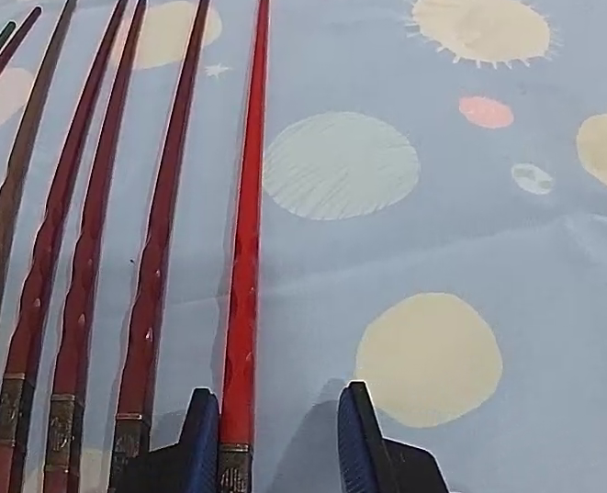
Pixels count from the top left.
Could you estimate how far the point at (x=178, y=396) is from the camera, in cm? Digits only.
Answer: 13.1
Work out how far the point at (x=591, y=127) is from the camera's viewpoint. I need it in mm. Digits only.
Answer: 183
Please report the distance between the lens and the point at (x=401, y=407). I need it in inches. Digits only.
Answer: 5.0
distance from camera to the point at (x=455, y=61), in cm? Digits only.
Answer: 20.6
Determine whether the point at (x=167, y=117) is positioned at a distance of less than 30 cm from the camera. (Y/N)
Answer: Y.
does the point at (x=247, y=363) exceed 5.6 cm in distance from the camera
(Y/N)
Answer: Y.
